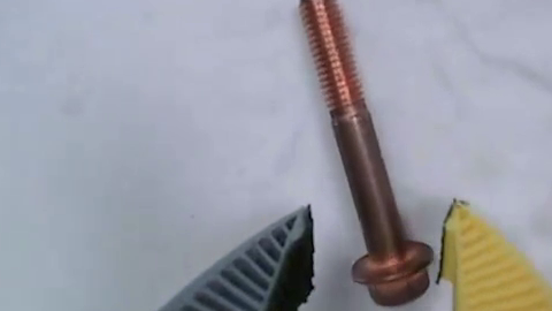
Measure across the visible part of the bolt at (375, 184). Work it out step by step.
True size ≈ 7.2 cm
Edges: (342, 15), (400, 305)
Size in pixels = √((400 − 342)² + (305 − 15)²) = 296 px
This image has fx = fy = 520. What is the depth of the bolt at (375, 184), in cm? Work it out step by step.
Distance from the camera = focal length × true size / size in pixels = 520 × 7.2 / 296 = 12.6 cm
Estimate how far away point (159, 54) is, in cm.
14.2
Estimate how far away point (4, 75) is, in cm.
15.2
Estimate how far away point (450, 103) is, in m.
0.130
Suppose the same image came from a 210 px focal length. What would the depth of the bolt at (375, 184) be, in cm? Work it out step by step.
Distance from the camera = focal length × true size / size in pixels = 210 × 7.2 / 296 = 5.1 cm
